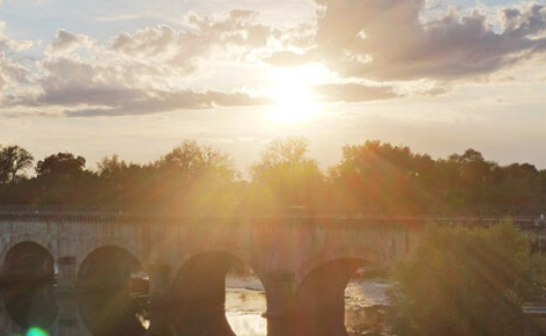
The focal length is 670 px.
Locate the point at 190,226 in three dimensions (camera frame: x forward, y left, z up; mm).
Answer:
(50874, 6327, -4472)

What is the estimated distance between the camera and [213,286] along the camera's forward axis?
58.3 m

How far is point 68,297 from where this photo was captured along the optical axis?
5665 centimetres

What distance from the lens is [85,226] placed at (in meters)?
57.6

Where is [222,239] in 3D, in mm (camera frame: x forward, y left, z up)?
(49849, 3779, -5316)

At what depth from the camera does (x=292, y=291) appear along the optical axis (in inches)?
1866

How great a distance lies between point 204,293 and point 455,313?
108 ft

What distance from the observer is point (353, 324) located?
4787 cm

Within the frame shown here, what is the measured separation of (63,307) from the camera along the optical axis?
53.5 metres

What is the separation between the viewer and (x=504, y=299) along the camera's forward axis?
27844 mm

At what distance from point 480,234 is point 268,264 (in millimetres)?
20493

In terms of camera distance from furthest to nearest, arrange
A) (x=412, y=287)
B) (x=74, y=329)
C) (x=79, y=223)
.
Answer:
(x=79, y=223) → (x=74, y=329) → (x=412, y=287)

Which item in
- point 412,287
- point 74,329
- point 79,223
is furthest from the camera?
point 79,223

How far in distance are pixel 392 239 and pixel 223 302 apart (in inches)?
762

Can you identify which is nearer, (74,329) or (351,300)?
(74,329)

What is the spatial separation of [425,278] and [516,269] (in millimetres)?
3866

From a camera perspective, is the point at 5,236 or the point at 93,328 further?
the point at 5,236

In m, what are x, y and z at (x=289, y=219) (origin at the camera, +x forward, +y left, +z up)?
(46.83, -1.04, -3.60)

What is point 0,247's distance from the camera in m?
64.9

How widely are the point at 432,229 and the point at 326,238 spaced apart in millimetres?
15462

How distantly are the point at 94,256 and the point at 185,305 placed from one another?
1359 cm

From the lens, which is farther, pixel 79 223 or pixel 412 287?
pixel 79 223

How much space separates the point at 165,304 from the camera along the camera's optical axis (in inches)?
2056
